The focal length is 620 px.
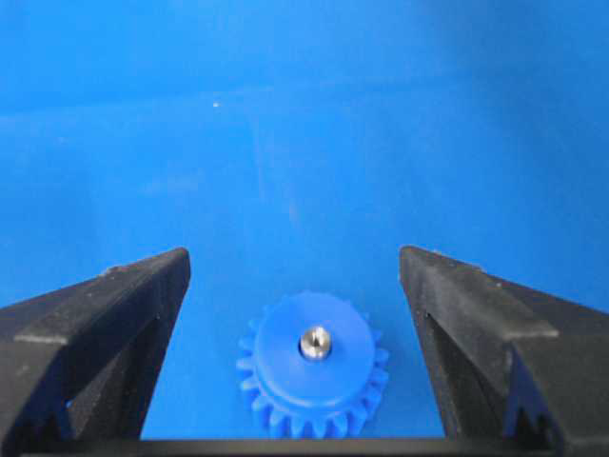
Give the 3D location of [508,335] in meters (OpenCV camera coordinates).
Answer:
(0.033, 0.016, 0.098)

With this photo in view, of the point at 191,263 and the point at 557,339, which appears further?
the point at 191,263

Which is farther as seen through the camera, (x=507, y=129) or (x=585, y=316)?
(x=507, y=129)

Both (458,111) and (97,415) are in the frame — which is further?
(458,111)

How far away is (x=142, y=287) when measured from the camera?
12.2 centimetres

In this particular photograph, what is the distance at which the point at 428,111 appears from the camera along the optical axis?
0.376m

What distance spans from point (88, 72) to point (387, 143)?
189 millimetres

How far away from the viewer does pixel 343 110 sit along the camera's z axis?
14.71 inches

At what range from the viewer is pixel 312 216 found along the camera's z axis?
332 mm

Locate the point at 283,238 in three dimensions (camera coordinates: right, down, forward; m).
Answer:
(-0.009, 0.001, 0.324)

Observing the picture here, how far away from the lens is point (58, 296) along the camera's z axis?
0.112 metres

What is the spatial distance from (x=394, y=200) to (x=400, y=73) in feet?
0.325

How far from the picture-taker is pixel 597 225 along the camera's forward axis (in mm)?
336

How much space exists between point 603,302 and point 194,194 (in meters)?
0.219

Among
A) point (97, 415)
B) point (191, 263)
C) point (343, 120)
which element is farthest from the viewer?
point (343, 120)

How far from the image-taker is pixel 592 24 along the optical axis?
422 millimetres

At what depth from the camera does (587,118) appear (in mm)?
377

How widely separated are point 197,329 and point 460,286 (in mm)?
195

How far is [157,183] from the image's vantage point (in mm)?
341

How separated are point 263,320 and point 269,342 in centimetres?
1.0

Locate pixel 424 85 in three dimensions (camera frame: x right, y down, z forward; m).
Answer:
(0.078, -0.095, 0.388)

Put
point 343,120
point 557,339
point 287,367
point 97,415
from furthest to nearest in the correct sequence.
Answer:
point 343,120, point 287,367, point 97,415, point 557,339

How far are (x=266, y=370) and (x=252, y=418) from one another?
0.147 ft
